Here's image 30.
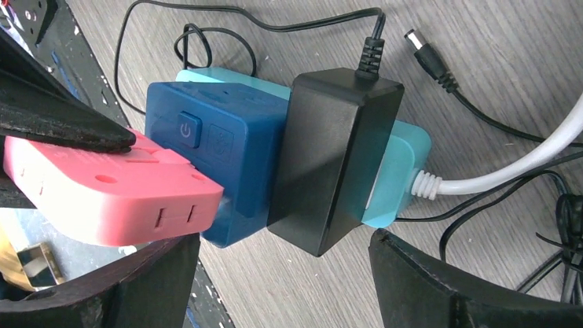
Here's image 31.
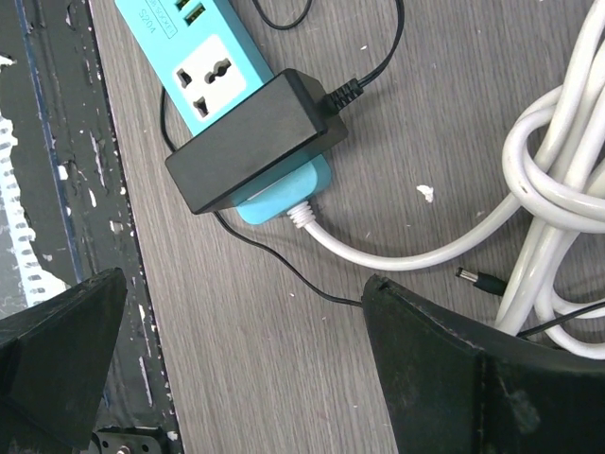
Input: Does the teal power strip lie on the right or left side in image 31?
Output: left
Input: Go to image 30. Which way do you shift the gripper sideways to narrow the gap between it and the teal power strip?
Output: right
